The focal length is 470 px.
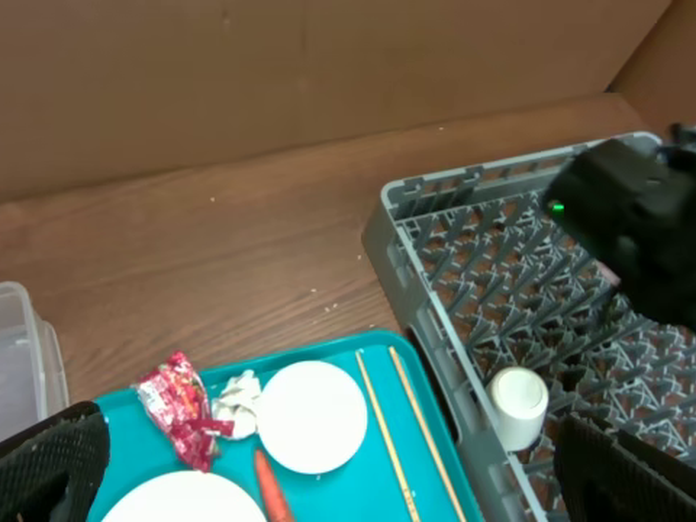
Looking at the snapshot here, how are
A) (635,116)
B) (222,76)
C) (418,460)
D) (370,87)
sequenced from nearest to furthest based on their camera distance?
(418,460) < (222,76) < (370,87) < (635,116)

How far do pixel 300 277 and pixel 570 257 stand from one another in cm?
39.8

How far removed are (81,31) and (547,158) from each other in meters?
0.629

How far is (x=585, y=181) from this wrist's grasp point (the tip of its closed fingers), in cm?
29.4

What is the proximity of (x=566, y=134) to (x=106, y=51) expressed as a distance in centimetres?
77.7

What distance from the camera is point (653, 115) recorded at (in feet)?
3.038

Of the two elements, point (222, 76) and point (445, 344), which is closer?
point (445, 344)

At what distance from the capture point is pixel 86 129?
23.70 inches

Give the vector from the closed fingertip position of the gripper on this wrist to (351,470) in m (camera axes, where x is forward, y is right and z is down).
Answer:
(0.437, 0.008, 0.203)

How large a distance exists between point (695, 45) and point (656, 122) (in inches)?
5.59

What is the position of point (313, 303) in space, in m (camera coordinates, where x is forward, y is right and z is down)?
(0.636, -0.046, 0.058)

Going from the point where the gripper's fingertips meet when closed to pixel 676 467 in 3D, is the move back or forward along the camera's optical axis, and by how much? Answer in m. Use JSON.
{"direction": "back", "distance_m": 0.025}

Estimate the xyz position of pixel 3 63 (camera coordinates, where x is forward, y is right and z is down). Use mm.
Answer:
(496, -374, -215)

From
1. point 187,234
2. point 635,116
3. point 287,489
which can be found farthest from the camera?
point 635,116

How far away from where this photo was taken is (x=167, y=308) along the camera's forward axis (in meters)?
0.602

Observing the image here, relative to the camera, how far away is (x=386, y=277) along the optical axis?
0.649 meters

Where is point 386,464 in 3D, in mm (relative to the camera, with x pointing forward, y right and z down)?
(540, 44, 234)

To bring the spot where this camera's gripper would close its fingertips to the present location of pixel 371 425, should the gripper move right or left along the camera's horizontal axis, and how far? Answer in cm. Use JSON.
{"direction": "right", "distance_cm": 3.2}

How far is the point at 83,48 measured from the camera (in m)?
0.514

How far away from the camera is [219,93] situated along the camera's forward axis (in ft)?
2.070

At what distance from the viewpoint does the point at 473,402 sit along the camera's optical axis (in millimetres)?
517

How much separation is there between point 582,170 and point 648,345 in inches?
17.34

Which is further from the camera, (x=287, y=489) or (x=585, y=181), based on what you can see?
(x=287, y=489)

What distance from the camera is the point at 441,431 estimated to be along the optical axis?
1.842 ft

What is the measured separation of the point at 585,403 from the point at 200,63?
2.127ft

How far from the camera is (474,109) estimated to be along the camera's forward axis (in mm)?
861

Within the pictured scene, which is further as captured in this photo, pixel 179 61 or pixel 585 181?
pixel 179 61
